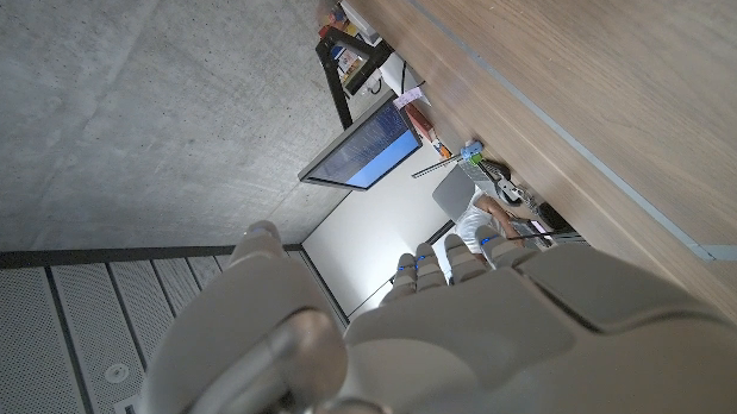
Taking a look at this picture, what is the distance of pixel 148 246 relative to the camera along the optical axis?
1.533m

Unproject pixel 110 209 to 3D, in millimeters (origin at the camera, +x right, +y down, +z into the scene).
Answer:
(-1197, 15, 1225)

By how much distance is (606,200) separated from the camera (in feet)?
1.217

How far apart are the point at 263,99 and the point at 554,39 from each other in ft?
4.386

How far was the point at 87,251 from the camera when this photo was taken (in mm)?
1292

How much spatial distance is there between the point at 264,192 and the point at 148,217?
65.7 centimetres

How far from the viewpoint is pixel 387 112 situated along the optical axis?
80.5 cm

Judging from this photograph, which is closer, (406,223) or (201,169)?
(201,169)

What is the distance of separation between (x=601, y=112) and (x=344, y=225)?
2.543 metres

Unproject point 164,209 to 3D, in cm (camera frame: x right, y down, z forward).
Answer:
(-109.9, 1.8, 142.6)

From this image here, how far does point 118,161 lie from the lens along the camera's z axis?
110.0 centimetres

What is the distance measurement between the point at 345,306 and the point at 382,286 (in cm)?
43.8

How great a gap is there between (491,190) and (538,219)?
0.276 metres

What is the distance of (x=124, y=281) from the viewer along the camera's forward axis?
132.6 cm

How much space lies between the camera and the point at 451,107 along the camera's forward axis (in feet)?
2.303

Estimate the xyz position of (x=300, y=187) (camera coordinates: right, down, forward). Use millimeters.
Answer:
(-544, -139, 2121)

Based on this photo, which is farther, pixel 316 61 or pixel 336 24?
pixel 316 61

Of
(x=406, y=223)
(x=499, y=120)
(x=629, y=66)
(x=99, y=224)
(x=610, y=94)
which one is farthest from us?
(x=406, y=223)

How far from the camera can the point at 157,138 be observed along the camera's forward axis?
1.143 metres

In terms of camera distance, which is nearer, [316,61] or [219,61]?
[219,61]

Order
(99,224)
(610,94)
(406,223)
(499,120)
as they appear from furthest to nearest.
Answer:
(406,223), (99,224), (499,120), (610,94)

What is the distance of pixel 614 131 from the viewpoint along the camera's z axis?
270 mm

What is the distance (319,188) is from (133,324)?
1458mm
